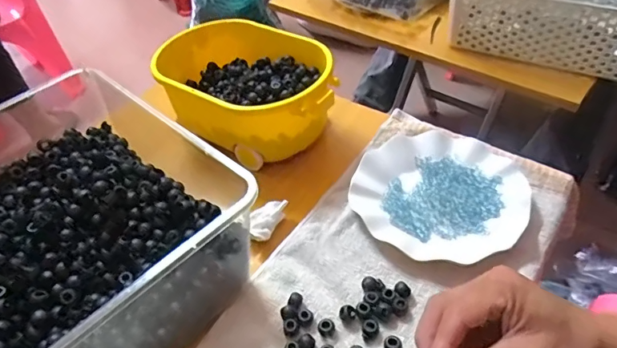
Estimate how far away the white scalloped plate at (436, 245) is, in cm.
50.5
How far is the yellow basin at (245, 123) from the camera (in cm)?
59.7
